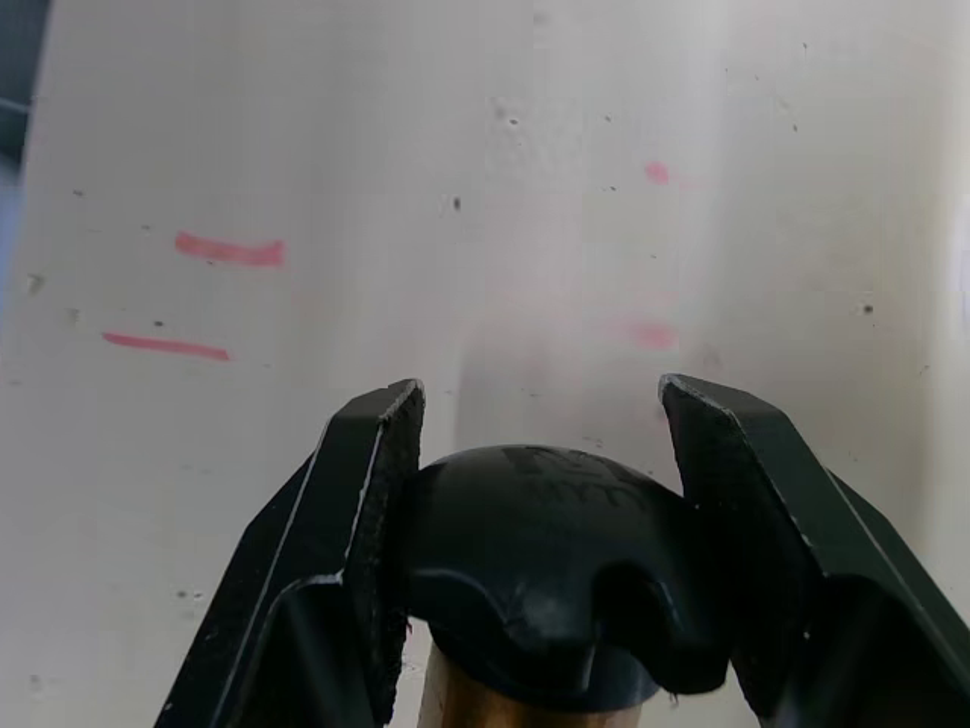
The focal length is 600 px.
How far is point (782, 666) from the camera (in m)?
0.061
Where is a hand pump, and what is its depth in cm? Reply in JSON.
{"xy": [531, 577], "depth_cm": 6.2}
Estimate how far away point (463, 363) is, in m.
0.129
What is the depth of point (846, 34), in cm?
14.1
